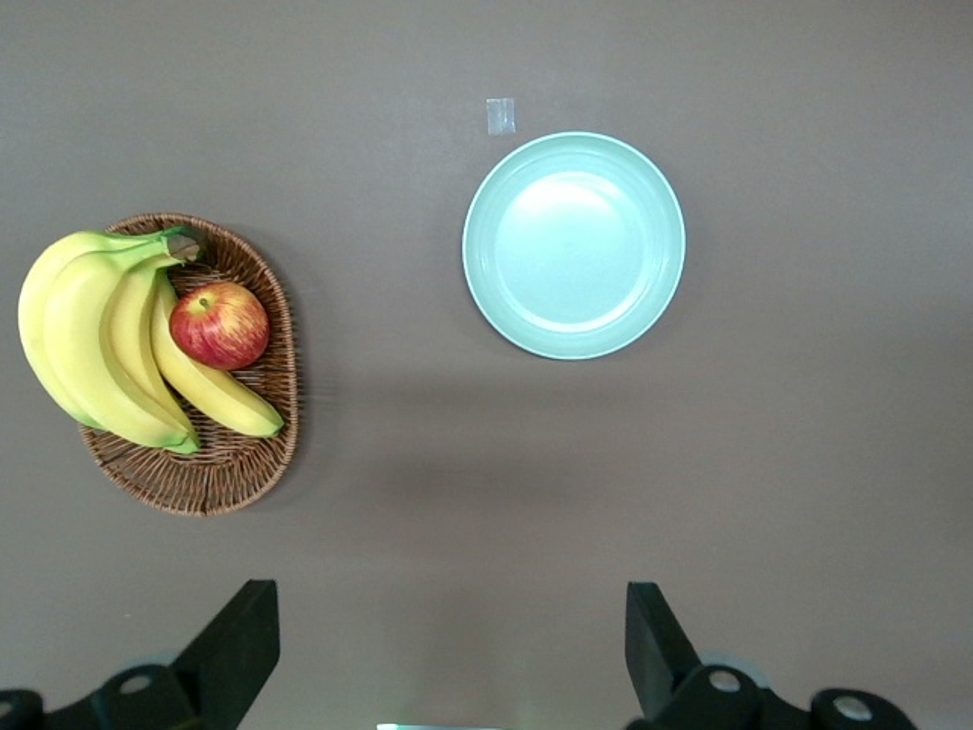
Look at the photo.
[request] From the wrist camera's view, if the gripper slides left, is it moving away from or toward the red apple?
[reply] toward
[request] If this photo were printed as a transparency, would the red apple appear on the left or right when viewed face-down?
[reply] right
